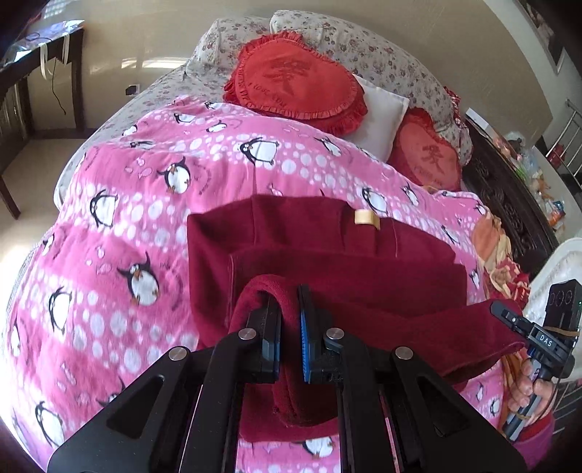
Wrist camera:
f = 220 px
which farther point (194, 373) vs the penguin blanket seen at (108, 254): penguin blanket seen at (108, 254)
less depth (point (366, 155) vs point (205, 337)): point (205, 337)
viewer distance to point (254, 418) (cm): 15.4
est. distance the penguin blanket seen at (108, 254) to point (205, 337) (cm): 13.7
